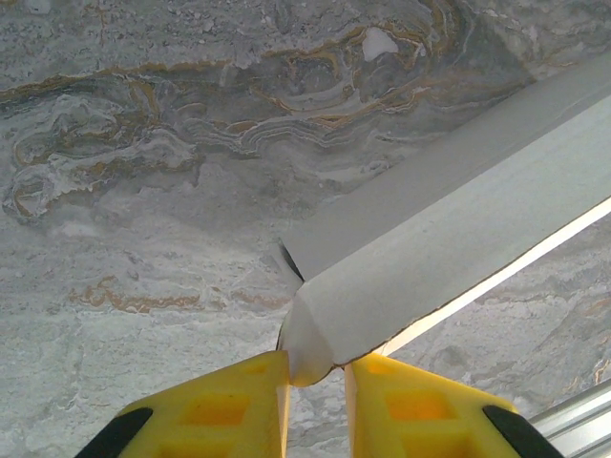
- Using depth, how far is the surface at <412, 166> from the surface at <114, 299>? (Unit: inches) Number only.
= 7.5
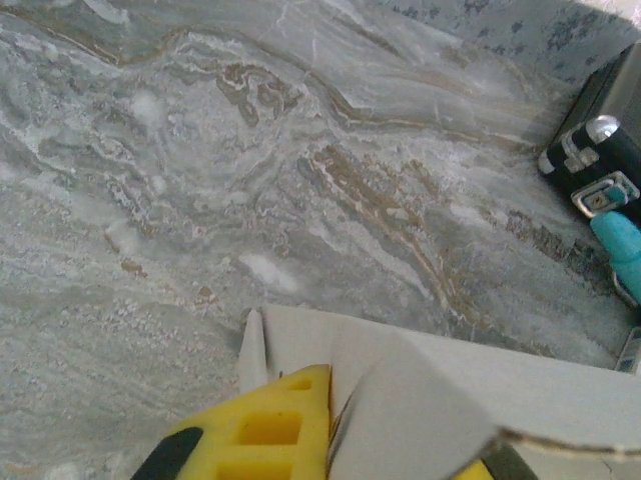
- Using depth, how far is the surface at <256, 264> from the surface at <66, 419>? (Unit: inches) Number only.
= 3.9
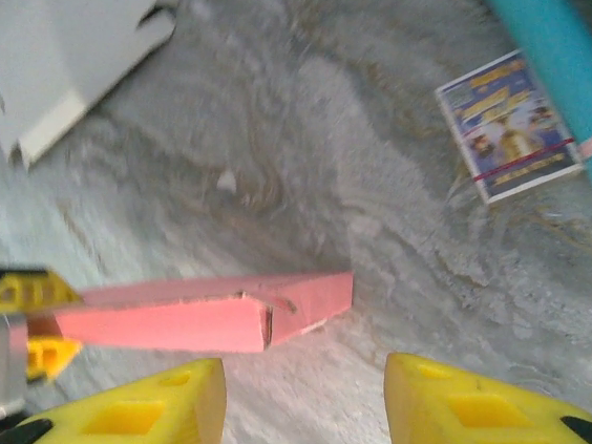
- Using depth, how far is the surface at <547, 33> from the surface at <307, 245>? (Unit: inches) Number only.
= 8.4
